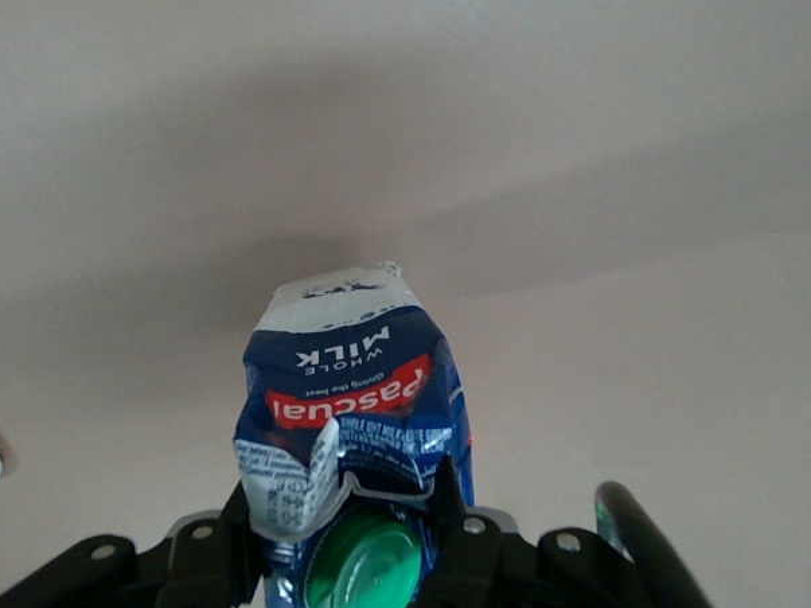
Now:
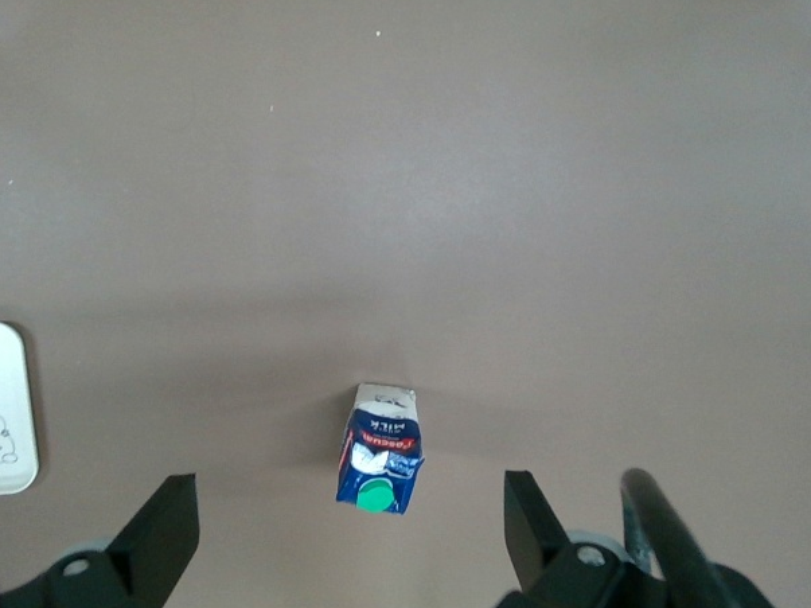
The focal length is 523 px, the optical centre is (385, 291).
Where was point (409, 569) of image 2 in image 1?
hidden
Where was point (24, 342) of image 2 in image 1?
out of view
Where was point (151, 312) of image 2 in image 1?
[42, 261]
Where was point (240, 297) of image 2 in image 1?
[160, 219]
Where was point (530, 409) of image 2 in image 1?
[646, 318]
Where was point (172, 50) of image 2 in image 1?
out of view
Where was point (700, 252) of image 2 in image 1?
out of view
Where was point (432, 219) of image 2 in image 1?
[454, 21]
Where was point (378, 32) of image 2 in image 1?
out of view
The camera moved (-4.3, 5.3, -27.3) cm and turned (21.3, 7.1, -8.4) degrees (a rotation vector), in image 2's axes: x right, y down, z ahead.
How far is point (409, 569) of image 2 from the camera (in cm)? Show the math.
Match in image 1: hidden, so can't triangulate
Estimated depth ≈ 70.2 cm
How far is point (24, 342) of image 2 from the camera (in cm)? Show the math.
Match in image 1: out of view, so can't triangulate
Estimated depth ≈ 64.3 cm
